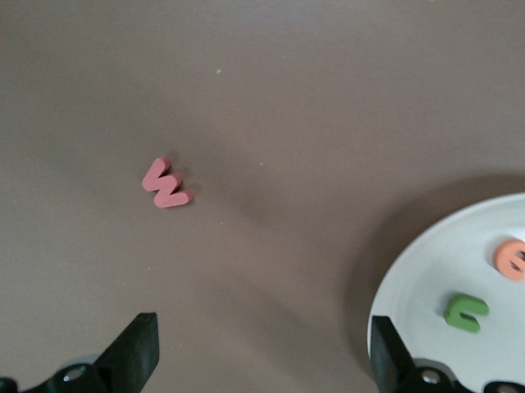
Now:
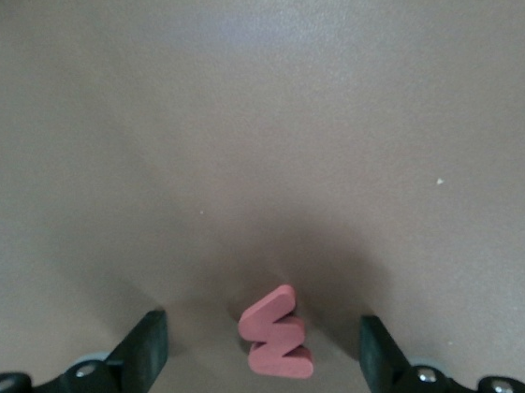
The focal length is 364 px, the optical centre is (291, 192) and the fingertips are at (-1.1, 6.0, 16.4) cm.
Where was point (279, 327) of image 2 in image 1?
[163, 179]
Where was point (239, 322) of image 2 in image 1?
[142, 182]
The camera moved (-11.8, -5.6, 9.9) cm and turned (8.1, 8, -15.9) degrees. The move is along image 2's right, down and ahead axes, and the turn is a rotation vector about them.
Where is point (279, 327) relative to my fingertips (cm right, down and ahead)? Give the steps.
In image 1: (163, 179)
Lens distortion: small
Corrected for the turn = (163, 179) rotated by (-8.1, -8, 15.9) degrees = (105, 187)
Shift in x = 105 - 279 = -174 px
Pixels from centre = 105 - 291 = -186 px
Depth = (focal length * move right - pixels from centre * move ahead) / shift = (364 * (-11.8) - (-186) * 9.9) / (-174) = (-4295.2 - (-1841.4)) / (-174) = -2453.8 / (-174) = 14.1 cm
Right of the camera = (x - centre x) * depth / focal length = (279 - 291) * 14.1 / 364 = -0.5 cm
Down from the camera = (y - centre y) * depth / focal length = (327 - 192) * 14.1 / 364 = 5.2 cm
Offset = (right, down, depth) - fingertips = (-0.5, 5.2, 14.1) - (-1.1, 6.0, 16.4) = (0.6, -0.8, -2.3) cm
Between the fingers? yes
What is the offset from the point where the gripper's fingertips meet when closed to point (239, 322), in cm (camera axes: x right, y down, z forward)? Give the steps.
In image 1: (142, 182)
Lens distortion: small
Corrected for the turn = (142, 182) rotated by (-8.1, -8, 15.9) degrees = (82, 183)
Shift in x = 82 - 239 = -157 px
Pixels from centre = 82 - 291 = -209 px
Depth = (focal length * move right - pixels from centre * move ahead) / shift = (364 * (-11.8) - (-209) * 9.9) / (-157) = (-4295.2 - (-2069.1)) / (-157) = -2226.1 / (-157) = 14.2 cm
Right of the camera = (x - centre x) * depth / focal length = (239 - 291) * 14.2 / 364 = -2.0 cm
Down from the camera = (y - centre y) * depth / focal length = (322 - 192) * 14.2 / 364 = 5.1 cm
Offset = (right, down, depth) - fingertips = (-2.0, 5.1, 14.2) - (-1.1, 6.0, 16.4) = (-0.9, -0.9, -2.2) cm
Between the fingers? maybe
